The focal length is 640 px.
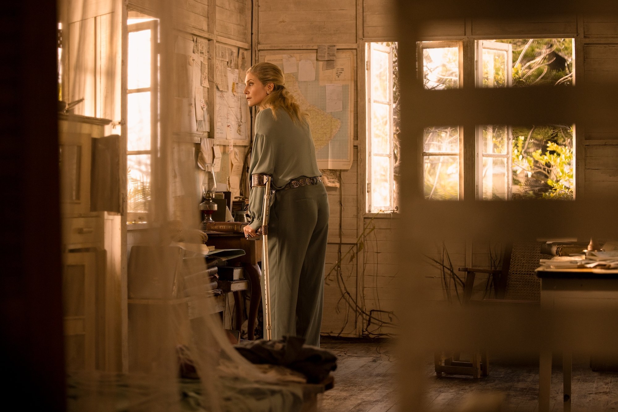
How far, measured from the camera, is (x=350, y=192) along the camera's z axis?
5348 millimetres

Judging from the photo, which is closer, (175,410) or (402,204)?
(402,204)

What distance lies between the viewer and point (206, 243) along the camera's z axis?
164 inches

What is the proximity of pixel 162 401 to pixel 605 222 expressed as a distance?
123 cm

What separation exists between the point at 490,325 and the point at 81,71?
4.50ft

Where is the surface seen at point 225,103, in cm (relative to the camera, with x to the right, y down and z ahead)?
(-66, -81, 509)

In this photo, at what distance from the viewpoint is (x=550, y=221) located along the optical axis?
145 cm

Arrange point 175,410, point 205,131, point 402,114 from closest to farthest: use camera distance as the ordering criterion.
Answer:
point 402,114, point 175,410, point 205,131

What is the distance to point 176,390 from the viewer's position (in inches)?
70.8

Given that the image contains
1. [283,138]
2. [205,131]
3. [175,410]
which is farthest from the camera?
[205,131]

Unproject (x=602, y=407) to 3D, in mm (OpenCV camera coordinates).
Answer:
(1589, 1092, 3494)

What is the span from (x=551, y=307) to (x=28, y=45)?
151 centimetres

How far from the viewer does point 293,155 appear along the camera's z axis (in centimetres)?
368

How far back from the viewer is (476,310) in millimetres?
1479

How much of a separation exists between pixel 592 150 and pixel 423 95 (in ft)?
13.2

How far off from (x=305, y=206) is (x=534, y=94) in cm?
231

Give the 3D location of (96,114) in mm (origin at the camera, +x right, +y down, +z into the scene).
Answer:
(-650, -280, 1970)

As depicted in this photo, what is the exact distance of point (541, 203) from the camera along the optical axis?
1459 mm

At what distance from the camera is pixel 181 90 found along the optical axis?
1.88 m

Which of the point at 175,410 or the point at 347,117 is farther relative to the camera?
the point at 347,117

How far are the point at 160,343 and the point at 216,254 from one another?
2.11 m

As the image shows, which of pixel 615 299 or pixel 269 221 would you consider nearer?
pixel 615 299

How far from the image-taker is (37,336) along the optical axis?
1696 millimetres
